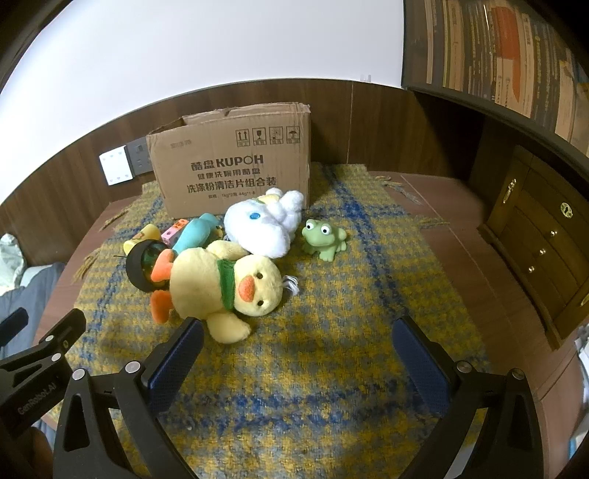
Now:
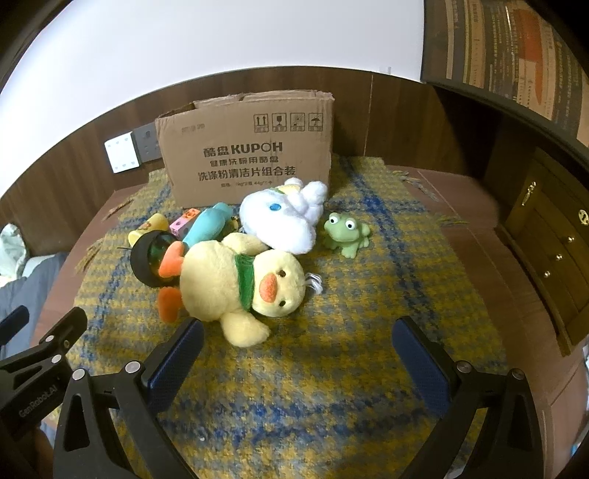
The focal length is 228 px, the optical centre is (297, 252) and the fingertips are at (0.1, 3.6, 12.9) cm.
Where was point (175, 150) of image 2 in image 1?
[165, 164]
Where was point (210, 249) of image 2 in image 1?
[196, 255]
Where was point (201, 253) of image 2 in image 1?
[188, 259]
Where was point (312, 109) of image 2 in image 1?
[290, 123]
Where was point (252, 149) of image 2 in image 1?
[235, 162]
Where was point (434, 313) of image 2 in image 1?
[409, 310]
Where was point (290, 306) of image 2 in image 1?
[268, 305]
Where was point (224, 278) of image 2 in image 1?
[208, 280]
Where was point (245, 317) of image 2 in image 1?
[228, 316]
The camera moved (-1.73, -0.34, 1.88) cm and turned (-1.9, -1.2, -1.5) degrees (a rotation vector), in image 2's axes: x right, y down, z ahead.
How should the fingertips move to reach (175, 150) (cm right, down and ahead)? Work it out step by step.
Match in image 1: (165, 164)
Lens distortion: too large to triangulate
Depth ≈ 24.8 cm
Right of the camera ≈ -16.2 cm
Down from the camera ≈ -13.6 cm
Offset = (right, down, depth) - fingertips = (-16.2, -13.6, 24.8) - (0.1, 3.6, 12.9) = (-16.3, -17.2, 11.9) cm
Between the fingers? no
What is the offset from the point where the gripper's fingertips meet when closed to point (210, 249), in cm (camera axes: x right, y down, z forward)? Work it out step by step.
Match in image 1: (196, 255)
Lens distortion: small
With the camera's turn undone = (196, 255) rotated by (1.9, 1.2, 1.5) degrees = (202, 245)
Shift in x = 202 - 210 = -8 px, too small to triangulate
Depth ≈ 17.3 cm
Right of the camera ≈ -6.9 cm
Down from the camera ≈ -0.3 cm
Offset = (right, down, depth) - fingertips = (-6.9, -0.3, 17.3) - (0.1, 3.6, 12.9) = (-7.0, -3.9, 4.4) cm
Between the fingers? no
